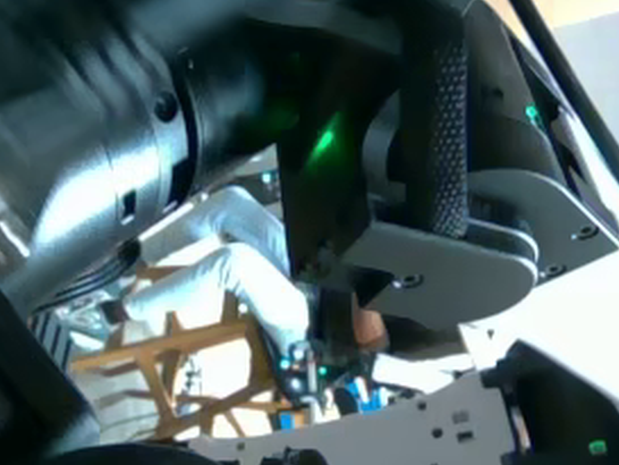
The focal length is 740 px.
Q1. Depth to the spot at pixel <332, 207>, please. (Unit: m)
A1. About 0.167m.

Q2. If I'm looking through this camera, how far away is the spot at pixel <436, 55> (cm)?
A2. About 15.1cm.

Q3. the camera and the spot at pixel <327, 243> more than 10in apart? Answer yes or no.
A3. No.

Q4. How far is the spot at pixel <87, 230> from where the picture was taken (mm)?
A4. About 126mm.

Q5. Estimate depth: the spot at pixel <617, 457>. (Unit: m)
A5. About 0.344m.

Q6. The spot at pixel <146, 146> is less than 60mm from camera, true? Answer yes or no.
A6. No.

